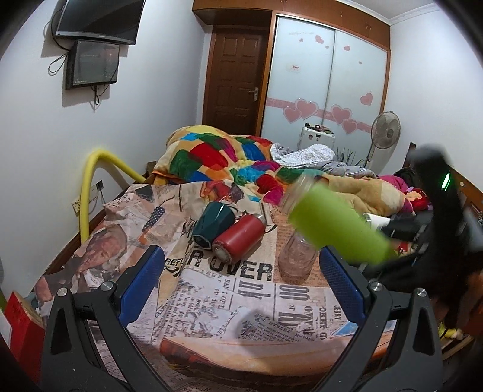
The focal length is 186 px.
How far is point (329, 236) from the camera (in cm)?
16.5
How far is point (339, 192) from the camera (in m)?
0.775
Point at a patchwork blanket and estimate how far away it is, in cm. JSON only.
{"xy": [230, 160], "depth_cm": 86.6}
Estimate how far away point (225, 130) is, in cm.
280.8
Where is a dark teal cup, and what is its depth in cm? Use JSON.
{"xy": [212, 226], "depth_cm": 35.5}
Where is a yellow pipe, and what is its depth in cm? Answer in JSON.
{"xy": [88, 193], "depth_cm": 86.1}
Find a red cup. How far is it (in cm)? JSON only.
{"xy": [239, 238], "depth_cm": 34.0}
